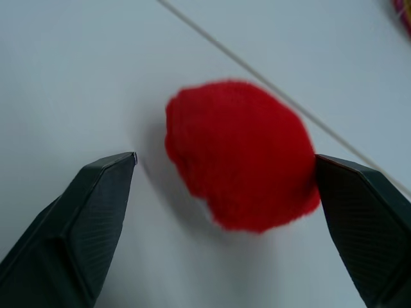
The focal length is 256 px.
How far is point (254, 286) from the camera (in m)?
0.106
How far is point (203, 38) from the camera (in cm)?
16.5
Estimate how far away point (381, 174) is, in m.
0.069
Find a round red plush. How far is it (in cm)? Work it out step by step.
Pixel: (244, 154)
Edges: (215, 81), (267, 229)
Apparent size = sqrt((267 - 215)^2 + (229 - 81)^2) = 157 px
True size ≈ 5.7 cm
Distance = focal length * true size / apparent size = 256 * 5.7 / 157 = 9.3 cm
